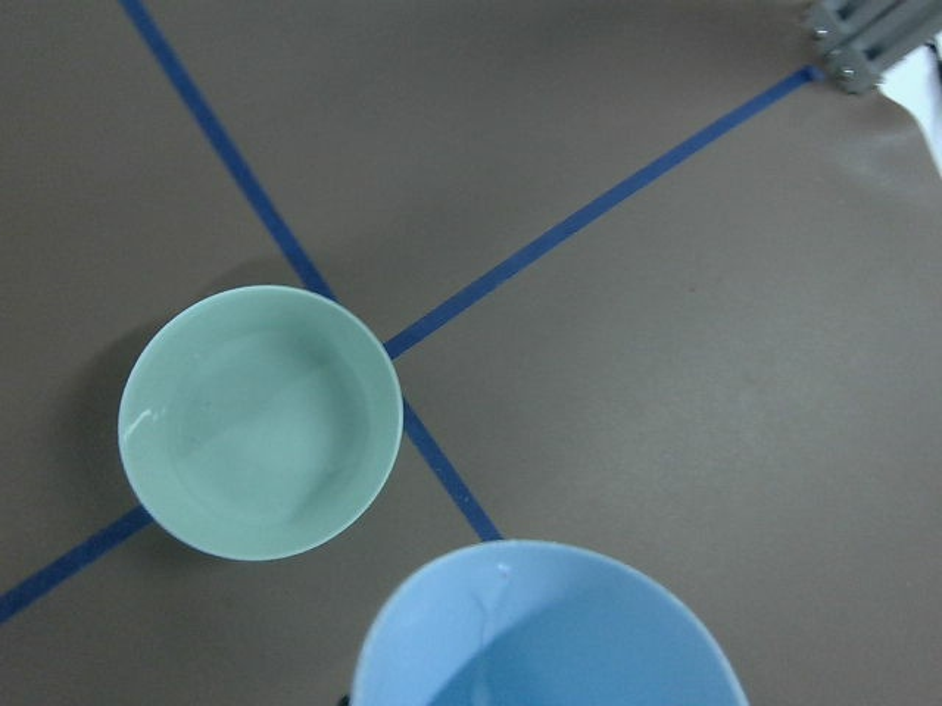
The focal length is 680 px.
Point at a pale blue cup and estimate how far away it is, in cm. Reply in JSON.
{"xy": [527, 624], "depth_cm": 16.6}
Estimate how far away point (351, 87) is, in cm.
44.9
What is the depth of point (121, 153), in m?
0.407
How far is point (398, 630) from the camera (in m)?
0.144
